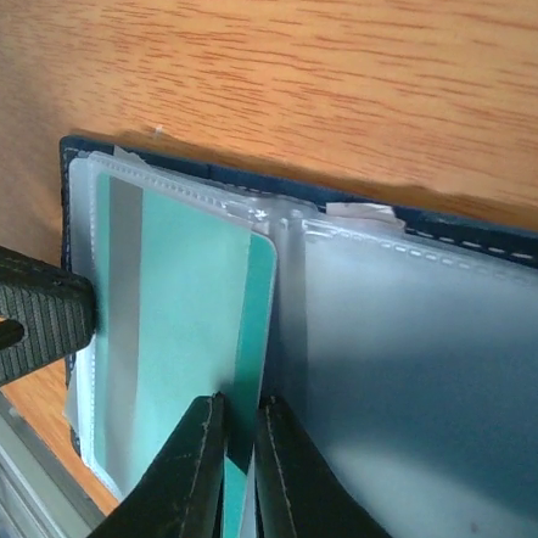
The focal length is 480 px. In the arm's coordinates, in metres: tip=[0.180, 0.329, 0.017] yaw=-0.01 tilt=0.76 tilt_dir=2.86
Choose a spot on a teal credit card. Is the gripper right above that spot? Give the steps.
Teal credit card: at (184, 285)
Going straight down, the gripper lands at: (239, 420)
Offset right in the image ~ -0.014 m
Offset up in the image ~ 0.026 m
Image right, in the arm's axes = (cos(yaw), sin(yaw)) = (cos(-0.01), sin(-0.01)) = (1.000, -0.010)
Image up, in the arm's axes = (-sin(yaw), cos(yaw)) = (0.010, 1.000)
Move = offset right * image right + offset up * image up = -0.014 * (1.000, -0.010) + 0.026 * (0.010, 1.000) = (-0.014, 0.026) m
Target = tip + move = (0.180, 0.329) + (-0.014, 0.026) = (0.166, 0.355) m
Distance to move = sqrt((-0.014)**2 + 0.026**2) = 0.030 m
Lined up (within 0.02 m)? 0.030 >= 0.02, so no
